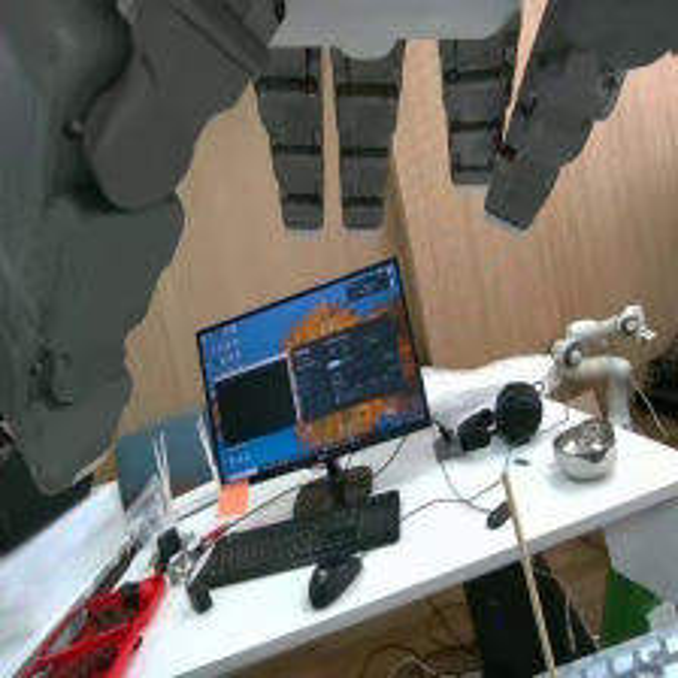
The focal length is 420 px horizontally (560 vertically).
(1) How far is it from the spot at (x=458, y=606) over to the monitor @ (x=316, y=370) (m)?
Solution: 1.16
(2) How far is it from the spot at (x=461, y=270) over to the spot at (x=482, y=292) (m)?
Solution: 0.17
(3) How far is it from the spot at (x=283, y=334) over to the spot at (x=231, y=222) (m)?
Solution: 1.81
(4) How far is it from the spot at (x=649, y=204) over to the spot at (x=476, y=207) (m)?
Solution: 1.18
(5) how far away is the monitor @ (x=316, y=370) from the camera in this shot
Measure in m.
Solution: 1.04
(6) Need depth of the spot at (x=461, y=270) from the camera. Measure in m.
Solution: 2.56
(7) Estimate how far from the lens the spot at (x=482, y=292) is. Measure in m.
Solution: 2.58
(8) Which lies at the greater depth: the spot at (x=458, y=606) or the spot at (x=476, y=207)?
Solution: spot at (x=476, y=207)
